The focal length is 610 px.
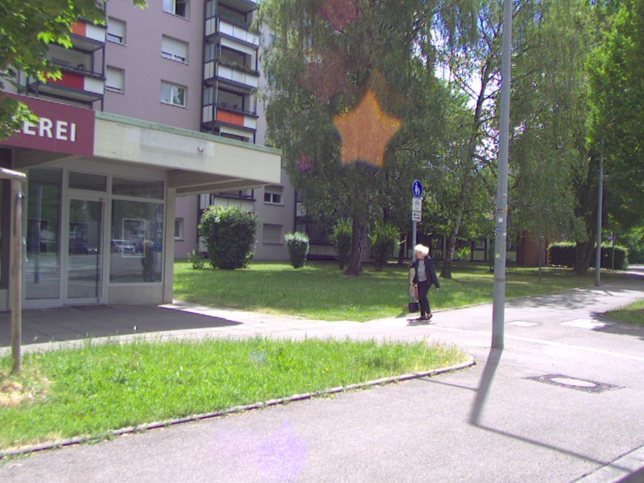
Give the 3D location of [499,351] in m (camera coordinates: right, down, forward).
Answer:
(2.44, 1.47, 8.60)

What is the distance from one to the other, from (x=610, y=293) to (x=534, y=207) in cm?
538

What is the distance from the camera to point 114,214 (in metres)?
15.5

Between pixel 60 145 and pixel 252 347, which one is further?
pixel 60 145

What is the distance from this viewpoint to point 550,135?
27.5 m

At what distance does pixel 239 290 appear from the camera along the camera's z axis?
16.8 meters

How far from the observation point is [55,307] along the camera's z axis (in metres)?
11.9

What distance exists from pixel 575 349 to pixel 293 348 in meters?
4.36

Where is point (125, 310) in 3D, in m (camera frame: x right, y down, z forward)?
(-3.97, 1.34, 11.93)

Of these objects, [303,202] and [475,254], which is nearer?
[303,202]

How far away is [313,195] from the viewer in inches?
1014

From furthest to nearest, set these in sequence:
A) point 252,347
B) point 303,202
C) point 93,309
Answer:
point 303,202 > point 93,309 > point 252,347

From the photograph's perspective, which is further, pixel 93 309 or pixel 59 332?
pixel 93 309

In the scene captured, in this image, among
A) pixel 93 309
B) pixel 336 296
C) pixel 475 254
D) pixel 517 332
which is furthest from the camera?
pixel 475 254

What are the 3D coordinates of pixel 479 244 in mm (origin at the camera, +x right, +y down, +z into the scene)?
(11801, 211, 46764)

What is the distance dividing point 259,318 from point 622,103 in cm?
1022

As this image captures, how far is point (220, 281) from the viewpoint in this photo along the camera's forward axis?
1952cm

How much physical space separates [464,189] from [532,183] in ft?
8.44

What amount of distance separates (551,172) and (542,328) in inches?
491

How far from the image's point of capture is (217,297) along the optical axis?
15.0 meters

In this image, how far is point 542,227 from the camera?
77.2ft

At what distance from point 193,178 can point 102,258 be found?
263 centimetres

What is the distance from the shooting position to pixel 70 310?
11533 mm
